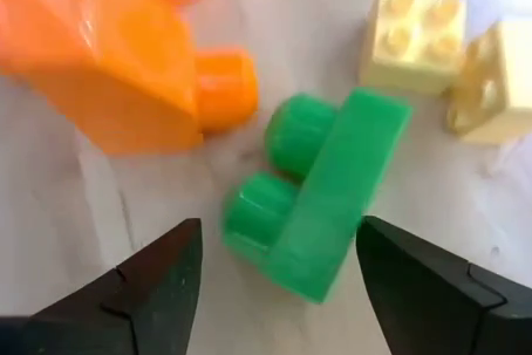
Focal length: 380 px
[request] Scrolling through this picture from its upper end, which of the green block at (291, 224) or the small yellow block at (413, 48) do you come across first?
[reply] the small yellow block
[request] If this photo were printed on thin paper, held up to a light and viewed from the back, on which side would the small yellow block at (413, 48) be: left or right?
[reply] left
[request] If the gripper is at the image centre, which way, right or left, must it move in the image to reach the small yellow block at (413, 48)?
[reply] right
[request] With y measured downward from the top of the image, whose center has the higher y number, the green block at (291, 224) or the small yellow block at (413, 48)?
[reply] the green block
